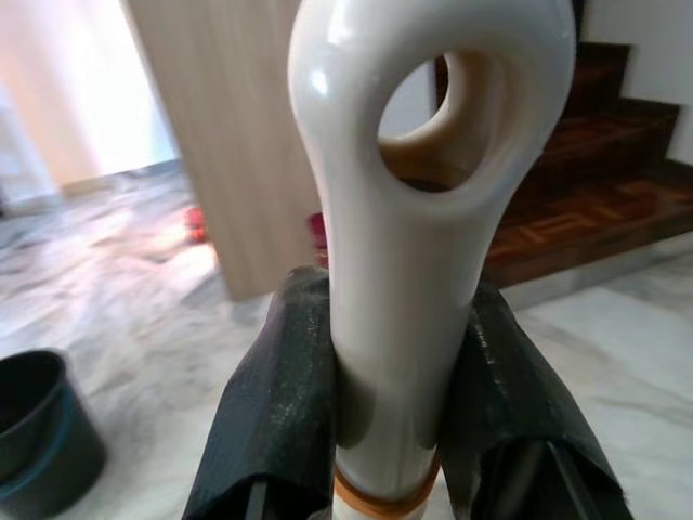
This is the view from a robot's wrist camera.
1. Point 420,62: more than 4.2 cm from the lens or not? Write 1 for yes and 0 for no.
1
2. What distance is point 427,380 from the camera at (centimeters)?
6.6 cm
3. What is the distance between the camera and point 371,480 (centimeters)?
8.1 cm
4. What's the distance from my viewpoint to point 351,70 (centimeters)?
6.4 cm
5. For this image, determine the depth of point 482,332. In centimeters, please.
7.1 cm
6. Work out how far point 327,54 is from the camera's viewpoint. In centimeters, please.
6.4 cm
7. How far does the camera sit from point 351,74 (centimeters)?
6.4 cm
